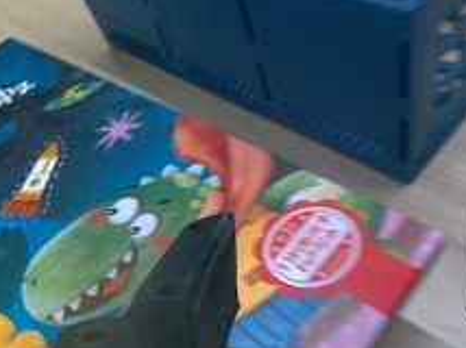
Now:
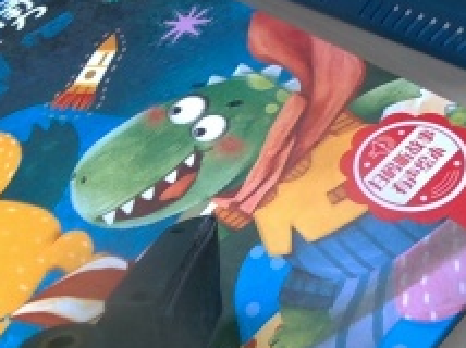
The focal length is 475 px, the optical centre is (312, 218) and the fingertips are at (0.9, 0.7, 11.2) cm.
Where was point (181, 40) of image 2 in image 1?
[116, 144]
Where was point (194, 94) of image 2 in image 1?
[129, 195]
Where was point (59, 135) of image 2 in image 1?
[9, 242]
